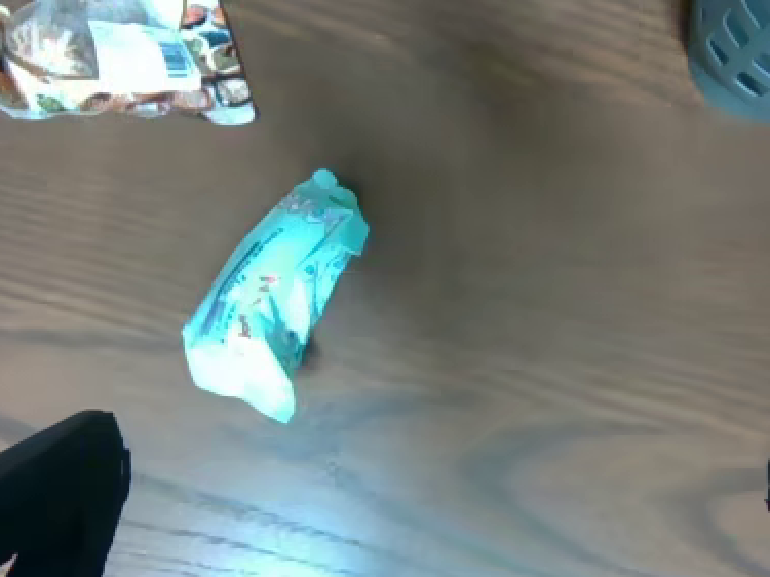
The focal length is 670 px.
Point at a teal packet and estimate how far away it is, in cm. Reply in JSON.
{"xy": [251, 323], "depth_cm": 29.2}
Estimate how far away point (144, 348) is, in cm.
33.5
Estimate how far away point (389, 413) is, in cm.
34.0
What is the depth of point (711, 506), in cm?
34.6
